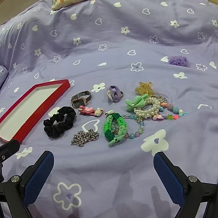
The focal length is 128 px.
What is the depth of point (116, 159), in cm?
16.5
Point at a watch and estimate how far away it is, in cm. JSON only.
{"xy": [80, 99], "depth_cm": 31.3}
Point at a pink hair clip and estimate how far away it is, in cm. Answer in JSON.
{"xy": [90, 111], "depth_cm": 28.1}
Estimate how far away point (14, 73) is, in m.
0.671
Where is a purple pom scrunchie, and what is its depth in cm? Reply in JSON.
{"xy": [179, 60], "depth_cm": 32.9}
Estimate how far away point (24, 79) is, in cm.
61.3
